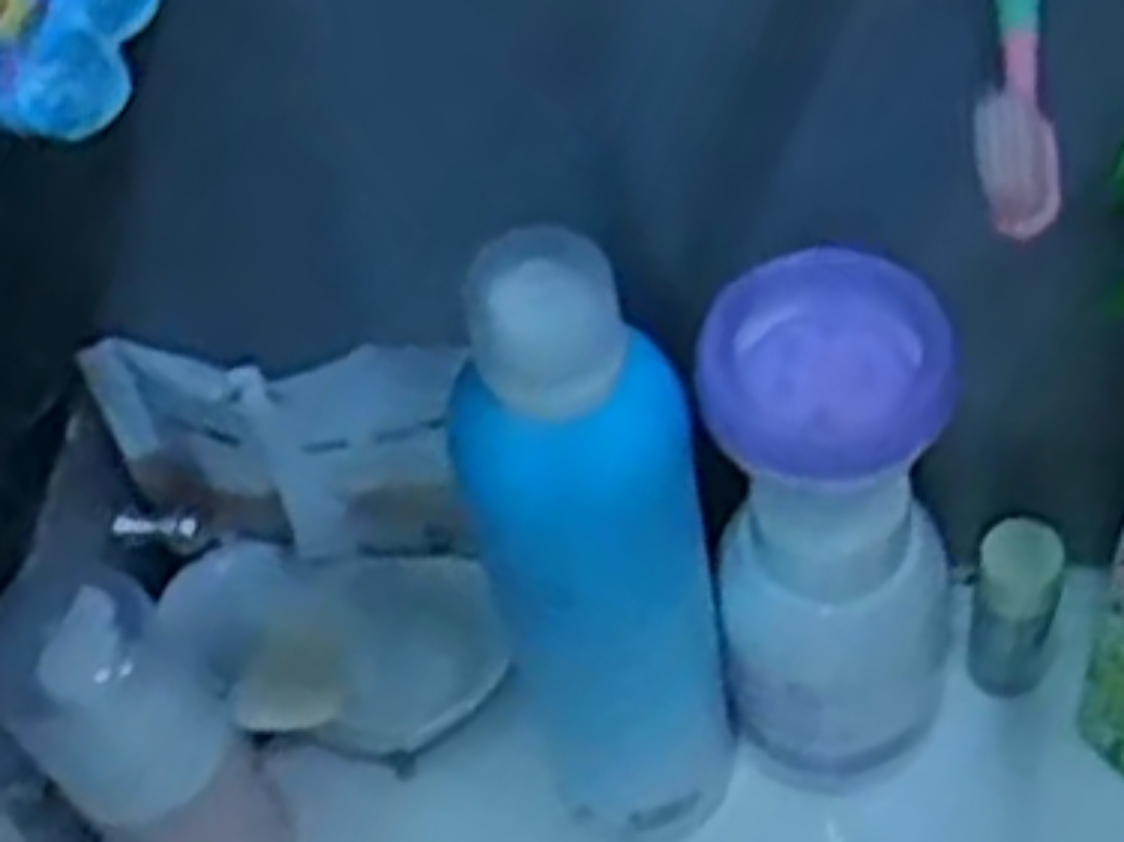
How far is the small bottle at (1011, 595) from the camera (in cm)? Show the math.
Edges: (1029, 515), (1000, 697)
Actual size: about 5.8 cm
Size in pixels = sqrt((1029 - 1000)^2 + (697 - 515)^2) = 184 px
Focal length: about 1870 px
Depth = focal length * actual size / size in pixels = 1870 * 5.8 / 184 = 58.9 cm
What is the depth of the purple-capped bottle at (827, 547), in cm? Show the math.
Edges: (824, 247), (824, 785)
Actual size: about 15.4 cm
Size in pixels = 785 - 247 = 538 px
Depth = focal length * actual size / size in pixels = 1870 * 15.4 / 538 = 53.5 cm
